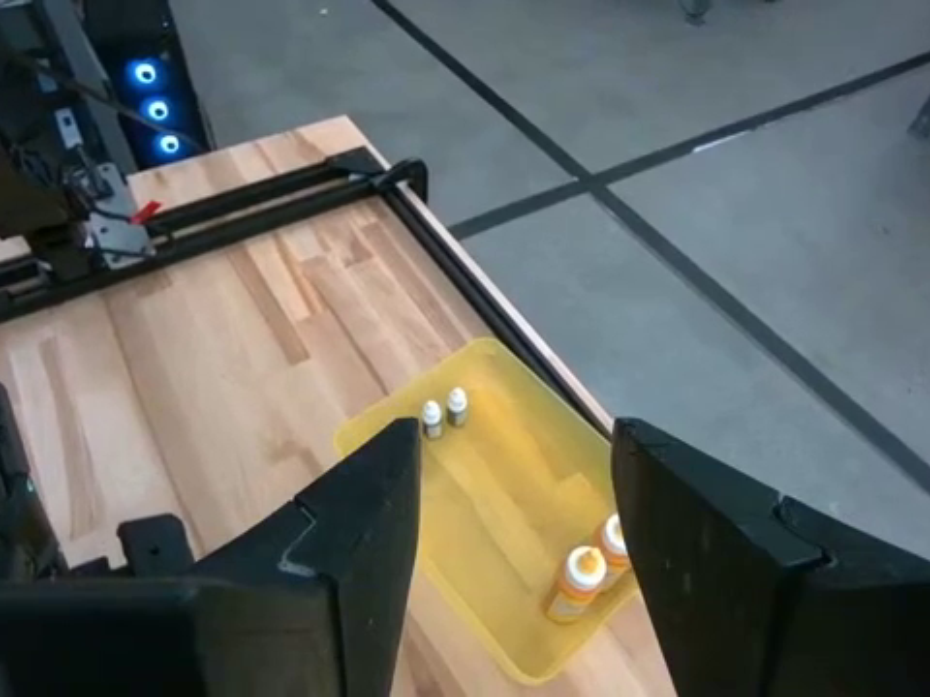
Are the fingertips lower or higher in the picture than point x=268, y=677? Higher
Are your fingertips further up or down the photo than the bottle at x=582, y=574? Up
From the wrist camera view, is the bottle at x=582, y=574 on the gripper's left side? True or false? False
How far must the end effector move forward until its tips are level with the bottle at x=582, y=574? 0.258 metres
